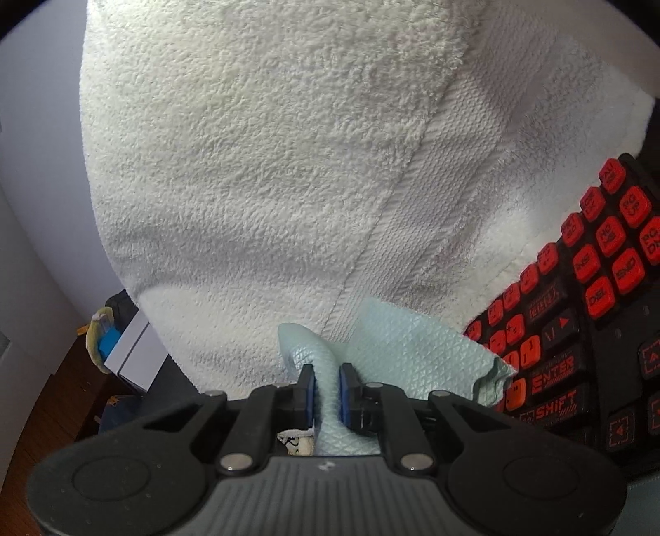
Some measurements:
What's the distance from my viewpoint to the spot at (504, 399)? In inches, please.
The camera is 5.6 inches from the spot at (504, 399).
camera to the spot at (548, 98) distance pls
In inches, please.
It's roughly 4.2 inches from the lens.
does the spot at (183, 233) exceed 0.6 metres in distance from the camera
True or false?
False.
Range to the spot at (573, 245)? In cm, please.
It's about 11.0 centimetres away.
